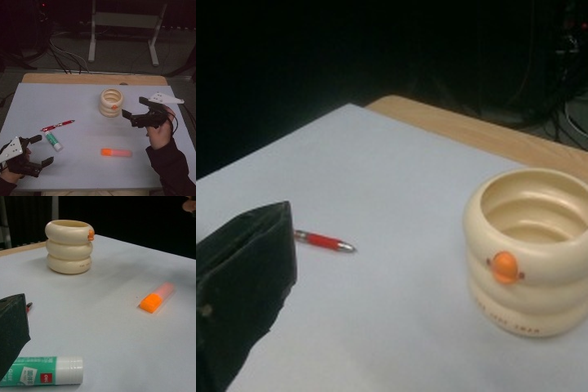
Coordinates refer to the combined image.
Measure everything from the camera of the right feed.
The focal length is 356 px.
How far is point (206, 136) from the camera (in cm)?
96.1
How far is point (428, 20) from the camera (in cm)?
146.4
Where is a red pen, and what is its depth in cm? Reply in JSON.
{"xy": [324, 242], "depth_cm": 37.0}
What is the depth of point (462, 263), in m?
0.34
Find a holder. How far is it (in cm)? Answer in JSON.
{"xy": [537, 248], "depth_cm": 21.9}
